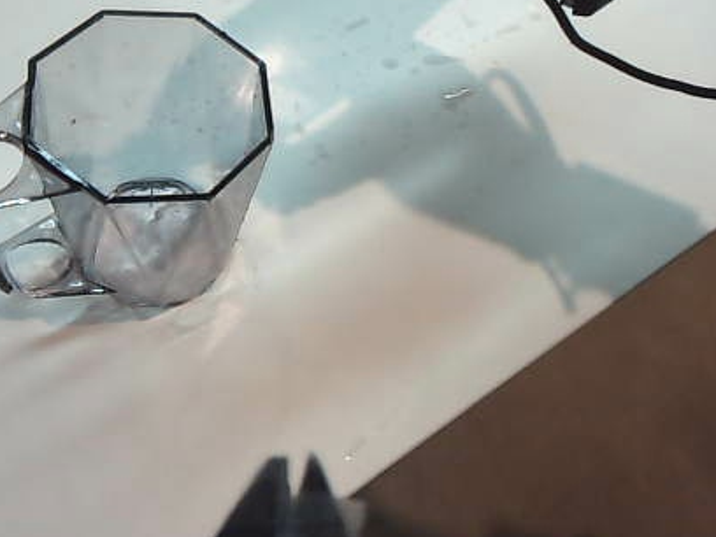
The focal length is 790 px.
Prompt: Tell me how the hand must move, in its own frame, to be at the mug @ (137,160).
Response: Shift 9.9 centimeters left, 9.1 centimeters down and 25.2 centimeters forward.

